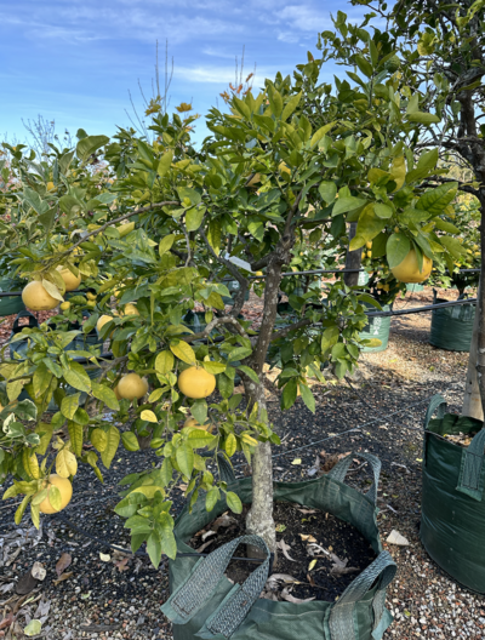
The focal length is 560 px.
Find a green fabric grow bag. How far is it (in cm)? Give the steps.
Pixel: (268, 616)
Edges: (161, 609), (380, 546)
Apparent size = √((380 - 161)² + (609 - 546)²) = 228 px
Physical size ≈ 58.7 cm
Depth = focal length × physical size / apparent size = 560 × 58.7 / 228 = 144.2 cm
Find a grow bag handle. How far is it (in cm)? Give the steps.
Pixel: (209, 584)
Edges: (175, 623), (267, 548)
Apparent size = √((267 - 175)² + (623 - 548)²) = 119 px
Physical size ≈ 30.5 cm
Depth = focal length × physical size / apparent size = 560 × 30.5 / 119 = 143.5 cm
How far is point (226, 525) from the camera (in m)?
1.967
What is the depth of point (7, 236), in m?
1.275
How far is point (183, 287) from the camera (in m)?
1.199
